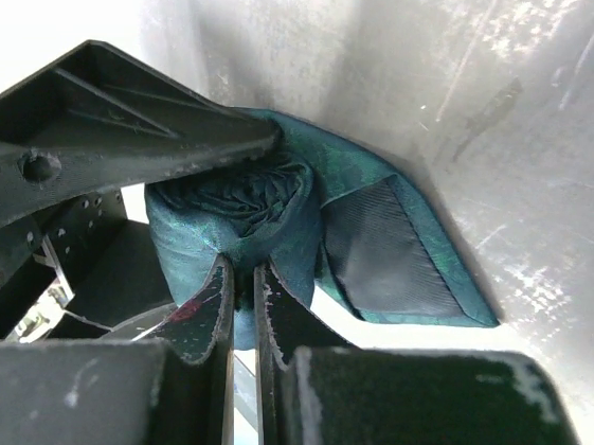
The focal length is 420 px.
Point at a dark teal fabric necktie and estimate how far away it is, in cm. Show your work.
Position in the image: (321, 207)
Endpoints: (146, 200), (440, 227)
Size in the image = √((440 − 146)² + (227 − 200)²) = 295 px
Actual size ≈ 9.7 cm
Distance from the camera = focal length × actual size / size in the image = 420 × 9.7 / 295 = 13.8 cm
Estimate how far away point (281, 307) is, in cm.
9.5
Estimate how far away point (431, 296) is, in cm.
13.6
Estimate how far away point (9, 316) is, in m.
0.17
